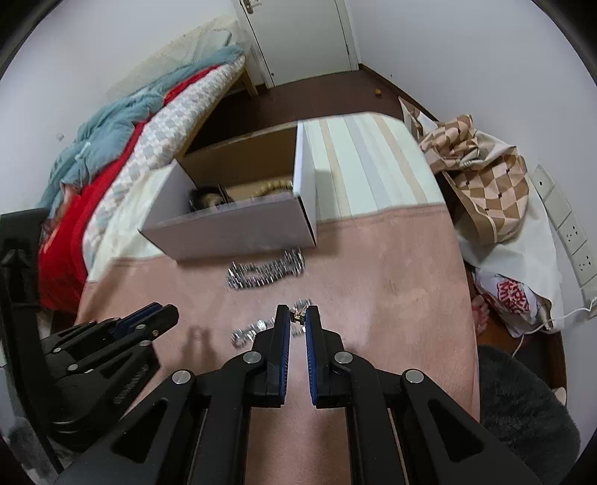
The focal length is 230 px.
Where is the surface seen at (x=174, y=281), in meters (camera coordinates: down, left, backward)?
(0.034, 0.147, -0.245)

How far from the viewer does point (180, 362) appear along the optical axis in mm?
190

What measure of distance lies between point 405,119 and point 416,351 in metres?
0.825

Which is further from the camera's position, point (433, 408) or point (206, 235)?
point (206, 235)

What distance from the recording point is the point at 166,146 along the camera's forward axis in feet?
1.821

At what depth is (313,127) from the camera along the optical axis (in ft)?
1.101

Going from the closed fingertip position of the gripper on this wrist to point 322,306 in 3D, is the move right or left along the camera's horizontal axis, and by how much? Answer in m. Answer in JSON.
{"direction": "right", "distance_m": 0.020}

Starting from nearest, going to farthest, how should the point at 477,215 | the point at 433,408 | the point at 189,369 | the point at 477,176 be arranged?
the point at 433,408 → the point at 189,369 → the point at 477,215 → the point at 477,176

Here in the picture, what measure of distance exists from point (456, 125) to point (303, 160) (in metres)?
0.575

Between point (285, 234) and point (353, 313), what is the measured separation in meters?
0.090

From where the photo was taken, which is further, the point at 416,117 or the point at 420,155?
the point at 416,117

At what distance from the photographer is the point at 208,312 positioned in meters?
0.212

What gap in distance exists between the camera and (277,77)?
1.742 meters

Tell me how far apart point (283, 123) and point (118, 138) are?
1024 millimetres

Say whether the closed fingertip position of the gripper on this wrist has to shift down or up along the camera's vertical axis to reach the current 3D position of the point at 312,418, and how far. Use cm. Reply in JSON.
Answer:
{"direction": "down", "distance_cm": 8.8}

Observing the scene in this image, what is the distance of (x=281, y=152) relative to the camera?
25.7cm

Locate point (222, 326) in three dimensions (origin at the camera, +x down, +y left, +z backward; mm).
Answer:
(69, 69, -201)

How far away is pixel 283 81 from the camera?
1.794m

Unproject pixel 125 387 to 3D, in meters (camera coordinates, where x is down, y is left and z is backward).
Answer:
(0.065, 0.084, -0.074)

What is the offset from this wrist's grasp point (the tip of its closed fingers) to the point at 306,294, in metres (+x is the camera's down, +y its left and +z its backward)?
(-0.001, -0.007, -0.068)

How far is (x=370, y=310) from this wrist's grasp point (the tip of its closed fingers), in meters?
0.075

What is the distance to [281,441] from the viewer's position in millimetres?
135

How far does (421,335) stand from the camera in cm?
15.3

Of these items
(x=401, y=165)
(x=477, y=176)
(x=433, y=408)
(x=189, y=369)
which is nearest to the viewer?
(x=433, y=408)

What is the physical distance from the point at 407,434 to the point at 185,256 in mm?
264

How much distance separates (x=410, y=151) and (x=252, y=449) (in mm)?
363
